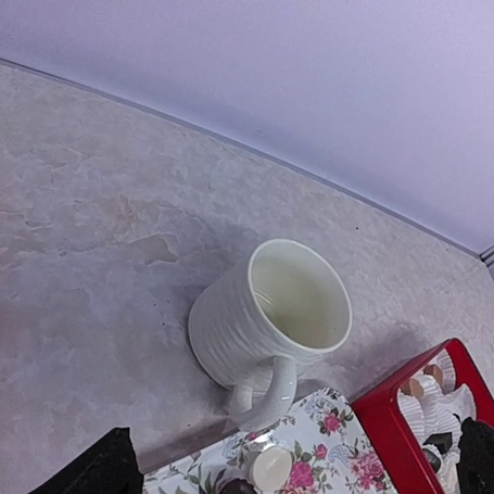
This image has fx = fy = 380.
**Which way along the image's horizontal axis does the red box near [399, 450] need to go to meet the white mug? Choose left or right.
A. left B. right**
A

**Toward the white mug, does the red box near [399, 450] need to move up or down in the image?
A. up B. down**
A

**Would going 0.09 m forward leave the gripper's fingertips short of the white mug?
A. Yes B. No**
A

